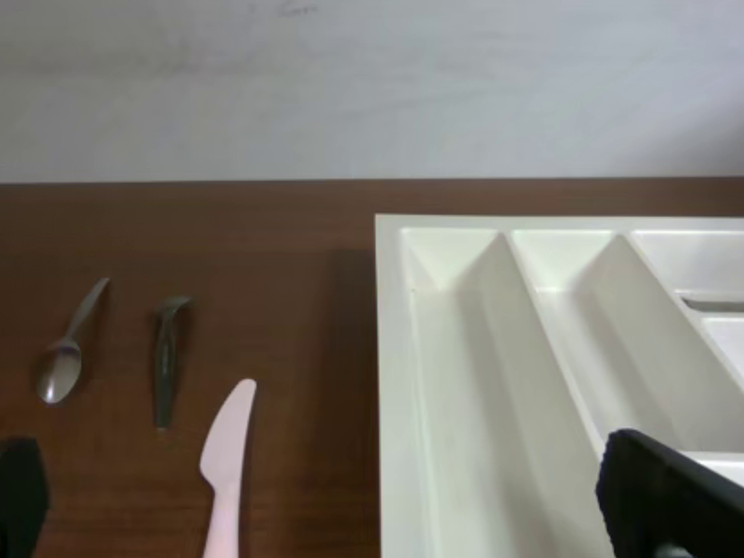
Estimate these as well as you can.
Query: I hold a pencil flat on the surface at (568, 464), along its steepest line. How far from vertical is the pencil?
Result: approximately 3°
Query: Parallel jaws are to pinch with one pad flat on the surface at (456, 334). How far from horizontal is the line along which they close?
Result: approximately 89°
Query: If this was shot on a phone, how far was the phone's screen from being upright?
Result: approximately 33°
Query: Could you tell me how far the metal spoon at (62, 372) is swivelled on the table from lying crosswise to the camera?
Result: approximately 79°
